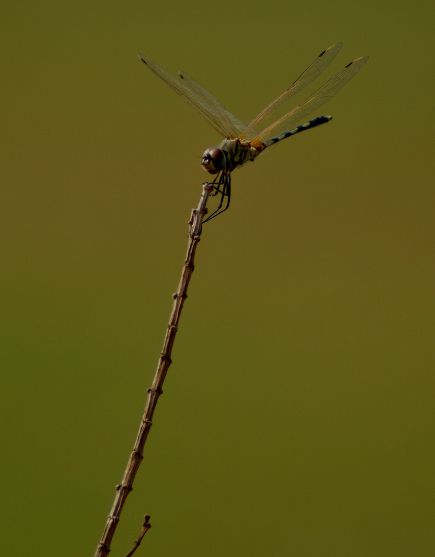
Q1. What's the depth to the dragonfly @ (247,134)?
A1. 183 mm

